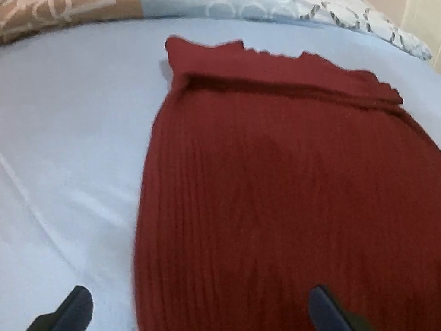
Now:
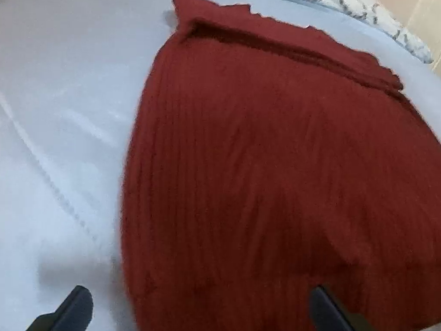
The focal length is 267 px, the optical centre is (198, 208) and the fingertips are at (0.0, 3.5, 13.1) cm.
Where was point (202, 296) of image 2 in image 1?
out of view
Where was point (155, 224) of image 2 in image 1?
[165, 299]
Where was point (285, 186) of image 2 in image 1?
[284, 244]
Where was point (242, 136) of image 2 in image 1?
[241, 197]
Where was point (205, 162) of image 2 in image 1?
[207, 233]
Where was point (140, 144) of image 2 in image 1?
[146, 221]
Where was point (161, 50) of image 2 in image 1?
[159, 113]
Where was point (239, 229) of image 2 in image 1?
[241, 295]
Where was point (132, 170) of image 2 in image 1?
[141, 248]
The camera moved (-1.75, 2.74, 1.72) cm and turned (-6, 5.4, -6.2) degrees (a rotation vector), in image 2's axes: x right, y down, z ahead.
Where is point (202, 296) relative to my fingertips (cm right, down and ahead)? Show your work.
Same point in image 1: out of view, so can't triangulate
Depth ≈ 13.0 cm
Right of the camera ≈ 0.2 cm
Down from the camera ≈ 4.5 cm
From the fingertips = (right, down, depth) - fingertips = (0.2, 4.5, 13.0) - (0.0, 3.5, 13.1) = (0.2, 1.0, -0.1) cm
Between the fingers? yes
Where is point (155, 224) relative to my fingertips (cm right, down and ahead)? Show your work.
Same point in image 1: (165, 299)
Lens distortion: too large to triangulate
Depth ≈ 14.3 cm
Right of the camera = (x - centre x) × depth / focal length = (155 - 198) × 14.3 / 267 = -2.3 cm
Down from the camera = (y - centre y) × depth / focal length = (224 - 208) × 14.3 / 267 = 0.9 cm
From the fingertips = (right, down, depth) - fingertips = (-2.3, 0.9, 14.3) - (0.0, 3.5, 13.1) = (-2.3, -2.6, 1.2) cm
Between the fingers? no
